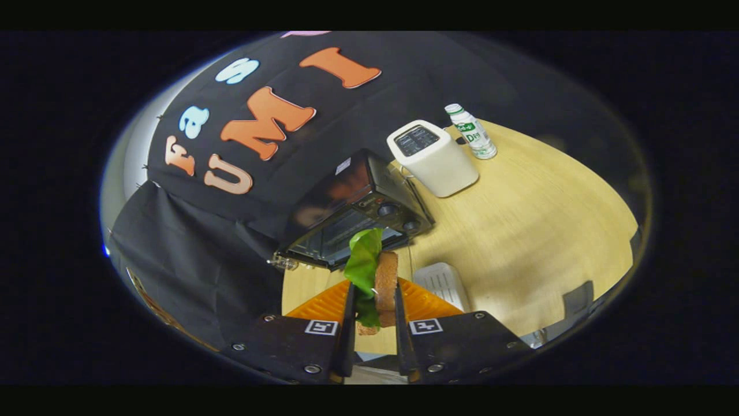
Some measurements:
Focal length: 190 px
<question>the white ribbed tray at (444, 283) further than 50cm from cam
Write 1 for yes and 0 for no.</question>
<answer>0</answer>
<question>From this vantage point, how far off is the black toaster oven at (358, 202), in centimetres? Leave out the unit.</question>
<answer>30.1</answer>
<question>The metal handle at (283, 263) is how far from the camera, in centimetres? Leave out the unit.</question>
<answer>76.9</answer>
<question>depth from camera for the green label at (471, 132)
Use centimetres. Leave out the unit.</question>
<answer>33.1</answer>
